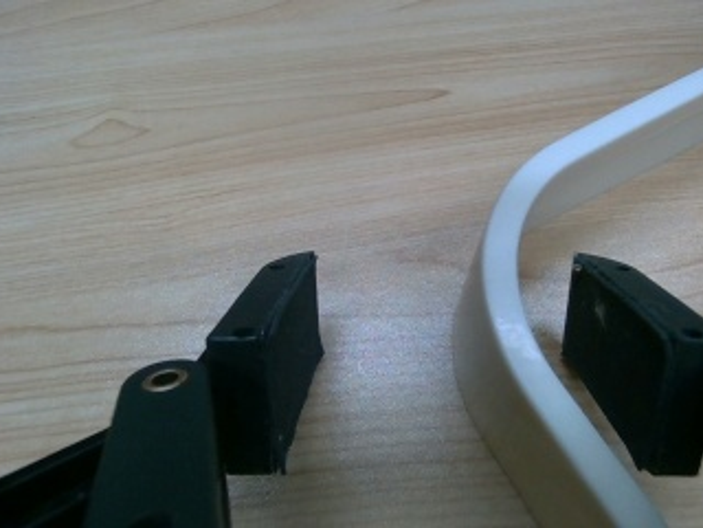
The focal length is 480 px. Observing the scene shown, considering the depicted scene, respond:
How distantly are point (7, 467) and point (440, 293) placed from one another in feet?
0.316

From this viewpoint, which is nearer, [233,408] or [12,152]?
[233,408]

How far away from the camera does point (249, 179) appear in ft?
0.446

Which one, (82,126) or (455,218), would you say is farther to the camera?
(82,126)

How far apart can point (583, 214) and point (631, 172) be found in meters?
0.019

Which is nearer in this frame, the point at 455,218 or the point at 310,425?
the point at 310,425

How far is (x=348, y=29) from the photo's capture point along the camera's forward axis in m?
0.167

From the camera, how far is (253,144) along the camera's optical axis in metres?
0.143

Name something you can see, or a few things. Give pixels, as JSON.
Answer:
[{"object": "white ring", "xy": [523, 331]}]

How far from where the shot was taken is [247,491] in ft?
0.309

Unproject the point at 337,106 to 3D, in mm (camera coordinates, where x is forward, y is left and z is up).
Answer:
(148, 4, 48)

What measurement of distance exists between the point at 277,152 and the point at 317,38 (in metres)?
0.053

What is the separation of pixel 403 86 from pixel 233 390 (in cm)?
11.5

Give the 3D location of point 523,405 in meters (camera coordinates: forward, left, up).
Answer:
(0.064, -0.024, -0.020)

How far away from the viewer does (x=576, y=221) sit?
0.120 metres

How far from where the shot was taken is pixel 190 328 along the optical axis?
0.114 m

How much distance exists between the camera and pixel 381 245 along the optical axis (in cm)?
12.1

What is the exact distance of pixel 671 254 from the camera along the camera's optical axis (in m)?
0.113
